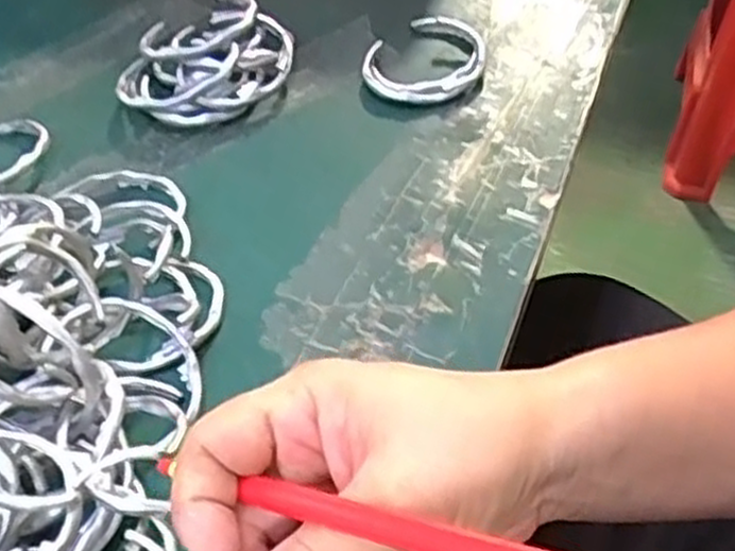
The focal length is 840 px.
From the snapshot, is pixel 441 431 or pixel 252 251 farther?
pixel 252 251

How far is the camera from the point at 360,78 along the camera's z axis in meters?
0.458

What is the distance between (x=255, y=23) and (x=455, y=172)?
0.147m

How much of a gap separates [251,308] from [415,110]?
14.4cm

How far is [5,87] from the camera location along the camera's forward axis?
482 mm

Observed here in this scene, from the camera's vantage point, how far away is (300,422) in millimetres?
240

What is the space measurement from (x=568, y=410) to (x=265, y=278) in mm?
175

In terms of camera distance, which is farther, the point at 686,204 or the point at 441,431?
the point at 686,204

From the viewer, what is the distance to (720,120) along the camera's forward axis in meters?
1.252

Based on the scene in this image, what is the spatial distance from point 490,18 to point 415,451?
0.333 metres

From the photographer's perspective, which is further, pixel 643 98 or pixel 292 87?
pixel 643 98

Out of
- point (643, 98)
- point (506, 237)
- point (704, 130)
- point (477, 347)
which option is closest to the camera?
point (477, 347)

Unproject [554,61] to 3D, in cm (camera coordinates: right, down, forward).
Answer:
(10.5, -12.0, 46.5)

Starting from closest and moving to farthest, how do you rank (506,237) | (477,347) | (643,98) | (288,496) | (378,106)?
(288,496)
(477,347)
(506,237)
(378,106)
(643,98)

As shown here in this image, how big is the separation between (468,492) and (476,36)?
31.2cm

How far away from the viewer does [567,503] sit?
25.7cm

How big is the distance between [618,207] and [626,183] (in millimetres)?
53

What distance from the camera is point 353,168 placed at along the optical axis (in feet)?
1.383

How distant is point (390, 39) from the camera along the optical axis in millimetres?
482

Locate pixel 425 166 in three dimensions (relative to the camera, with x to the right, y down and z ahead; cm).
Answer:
(2.9, -5.4, 41.5)

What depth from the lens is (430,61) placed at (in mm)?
472

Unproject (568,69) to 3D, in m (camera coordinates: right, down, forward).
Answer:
(0.111, -0.113, 0.457)

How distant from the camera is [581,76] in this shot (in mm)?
453
